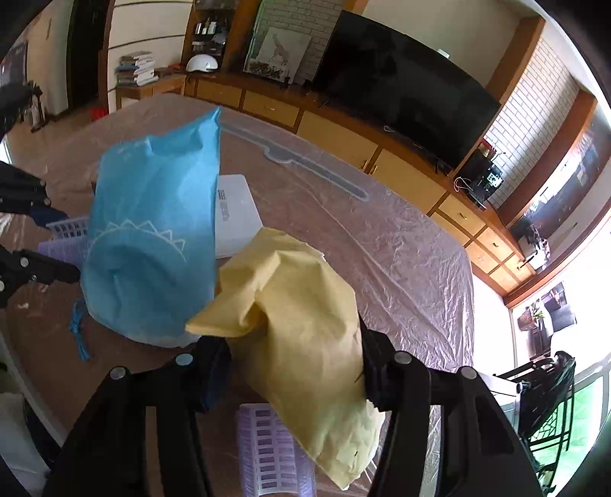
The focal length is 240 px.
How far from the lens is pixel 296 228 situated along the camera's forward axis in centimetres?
23.8

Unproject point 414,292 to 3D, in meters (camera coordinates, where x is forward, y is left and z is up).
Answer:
(0.238, -0.135, -0.040)

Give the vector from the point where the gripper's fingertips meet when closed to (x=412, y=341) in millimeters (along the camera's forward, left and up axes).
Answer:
(72, -116, -47)

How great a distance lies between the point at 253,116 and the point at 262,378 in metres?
1.773

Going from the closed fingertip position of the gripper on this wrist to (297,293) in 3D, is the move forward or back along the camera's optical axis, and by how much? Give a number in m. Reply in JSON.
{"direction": "back", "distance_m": 0.041}

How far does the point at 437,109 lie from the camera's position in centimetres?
112.6

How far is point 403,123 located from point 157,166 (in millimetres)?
1727

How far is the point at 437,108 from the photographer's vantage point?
3.698 ft

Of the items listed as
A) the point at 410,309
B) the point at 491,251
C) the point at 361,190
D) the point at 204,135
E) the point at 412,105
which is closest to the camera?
the point at 204,135

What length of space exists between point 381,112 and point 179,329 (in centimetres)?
174.6

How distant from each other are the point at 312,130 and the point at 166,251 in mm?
1571

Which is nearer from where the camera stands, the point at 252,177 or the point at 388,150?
the point at 252,177

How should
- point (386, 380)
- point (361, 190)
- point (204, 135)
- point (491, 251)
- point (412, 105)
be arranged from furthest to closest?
point (491, 251) > point (412, 105) > point (361, 190) > point (204, 135) > point (386, 380)

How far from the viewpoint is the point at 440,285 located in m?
0.261

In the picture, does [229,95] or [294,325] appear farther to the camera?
[229,95]

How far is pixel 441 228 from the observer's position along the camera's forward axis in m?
0.341

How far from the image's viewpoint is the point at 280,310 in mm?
82

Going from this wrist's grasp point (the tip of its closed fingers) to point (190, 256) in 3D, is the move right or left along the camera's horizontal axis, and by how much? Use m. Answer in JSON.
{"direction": "left", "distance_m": 0.058}

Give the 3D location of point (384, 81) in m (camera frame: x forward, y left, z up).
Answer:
(1.150, -0.594, 1.165)

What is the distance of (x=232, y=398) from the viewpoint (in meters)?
0.134

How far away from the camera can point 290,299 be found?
0.086 m

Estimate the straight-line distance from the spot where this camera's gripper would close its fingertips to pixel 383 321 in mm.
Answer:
115

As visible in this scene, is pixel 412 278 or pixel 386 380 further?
pixel 412 278

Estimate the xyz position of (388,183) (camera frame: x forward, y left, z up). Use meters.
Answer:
(1.491, -0.654, 0.511)

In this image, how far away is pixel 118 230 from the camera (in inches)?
3.62

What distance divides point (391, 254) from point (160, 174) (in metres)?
0.245

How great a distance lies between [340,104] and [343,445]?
182.4 cm
